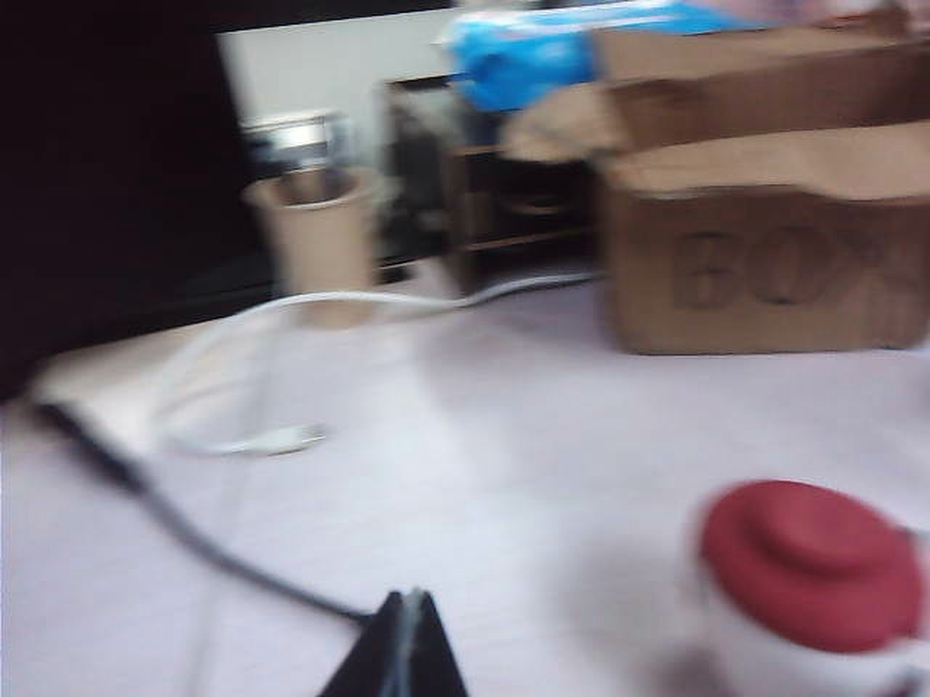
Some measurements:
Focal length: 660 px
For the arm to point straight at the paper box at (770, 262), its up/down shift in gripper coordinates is 5.5 cm down.
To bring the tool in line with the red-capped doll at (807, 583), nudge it right.
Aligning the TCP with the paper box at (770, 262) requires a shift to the right.
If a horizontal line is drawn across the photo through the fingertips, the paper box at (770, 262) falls above it.
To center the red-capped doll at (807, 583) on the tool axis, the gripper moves 9.8 cm to the right and 6.4 cm down.
